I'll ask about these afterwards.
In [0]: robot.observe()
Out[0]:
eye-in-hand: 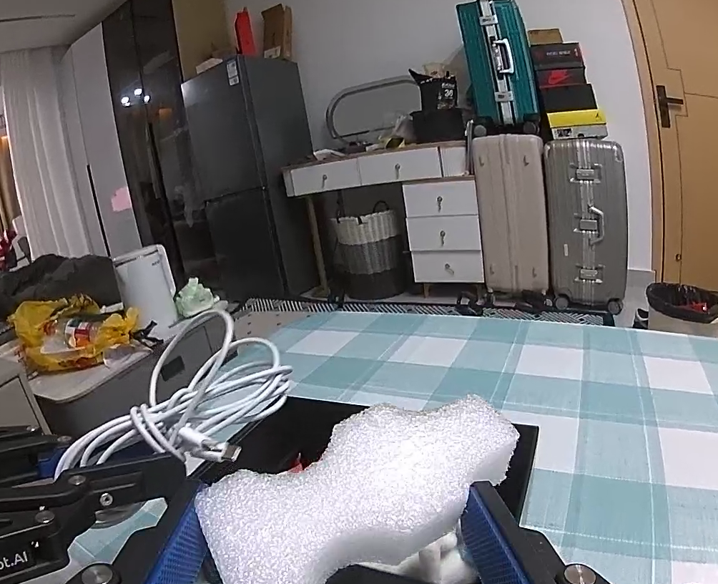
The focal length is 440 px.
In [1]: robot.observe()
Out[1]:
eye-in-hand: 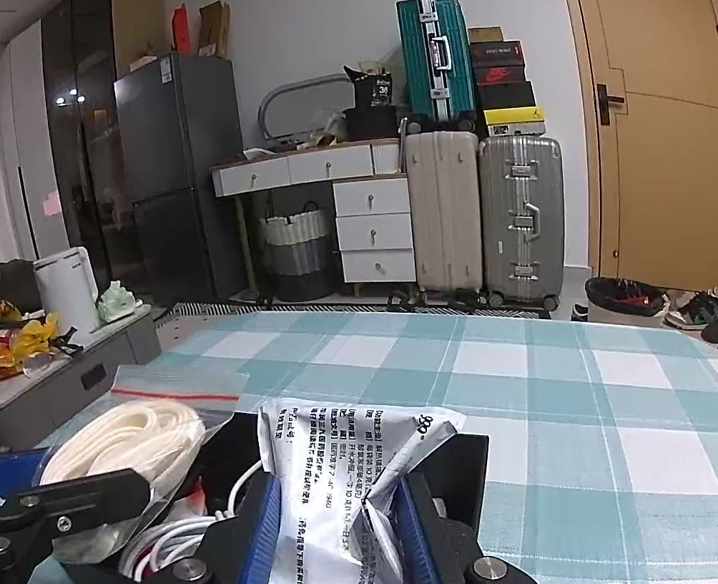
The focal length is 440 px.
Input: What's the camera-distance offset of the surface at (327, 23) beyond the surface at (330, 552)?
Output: Roughly 200.1 centimetres.
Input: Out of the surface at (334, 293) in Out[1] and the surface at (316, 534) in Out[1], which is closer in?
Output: The surface at (316, 534) in Out[1].
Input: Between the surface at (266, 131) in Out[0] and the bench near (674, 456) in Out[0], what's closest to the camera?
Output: The bench near (674, 456) in Out[0].
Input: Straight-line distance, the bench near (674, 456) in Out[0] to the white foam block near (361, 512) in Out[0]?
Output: Roughly 31.2 centimetres.
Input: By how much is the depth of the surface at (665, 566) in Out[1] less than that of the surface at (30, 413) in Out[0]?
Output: 45.4 centimetres.
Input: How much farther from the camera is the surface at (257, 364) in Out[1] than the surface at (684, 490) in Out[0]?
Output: 23.2 centimetres.
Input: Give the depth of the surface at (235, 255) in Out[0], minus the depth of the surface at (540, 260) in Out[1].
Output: 81.2 centimetres.
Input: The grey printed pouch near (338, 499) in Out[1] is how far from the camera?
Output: Roughly 11.5 centimetres.
